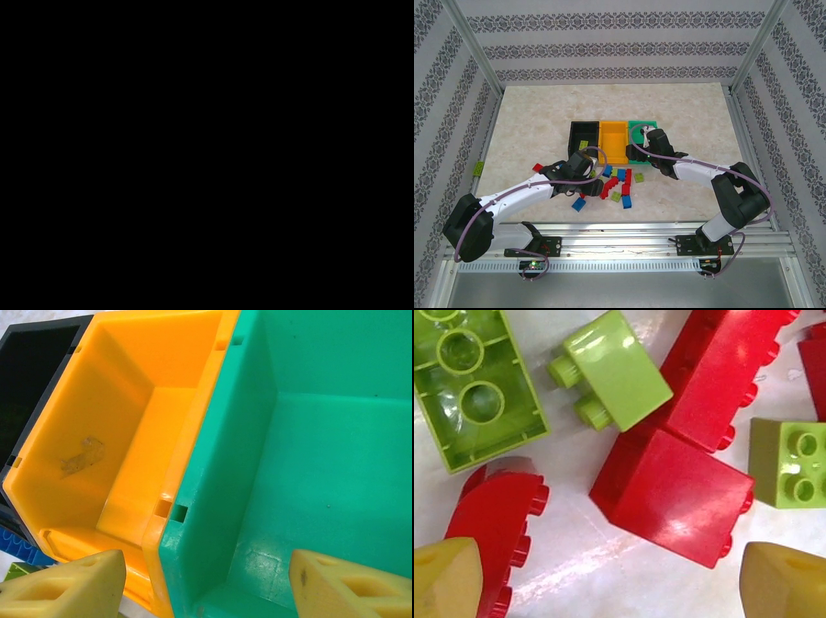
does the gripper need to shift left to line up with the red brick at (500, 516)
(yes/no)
yes
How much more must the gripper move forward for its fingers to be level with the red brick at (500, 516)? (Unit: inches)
0.9 inches
